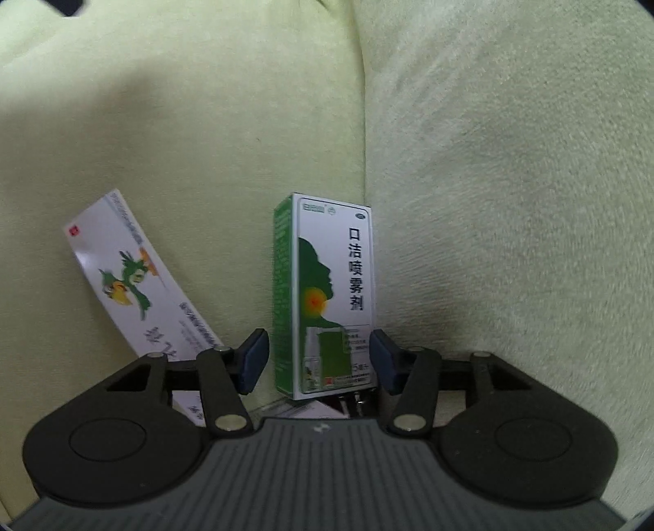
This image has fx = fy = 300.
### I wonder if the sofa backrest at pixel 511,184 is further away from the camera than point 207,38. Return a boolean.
False

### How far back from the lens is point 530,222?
9.2 cm.

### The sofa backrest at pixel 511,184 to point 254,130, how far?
18.4 cm.

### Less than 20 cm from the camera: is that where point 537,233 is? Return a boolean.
True

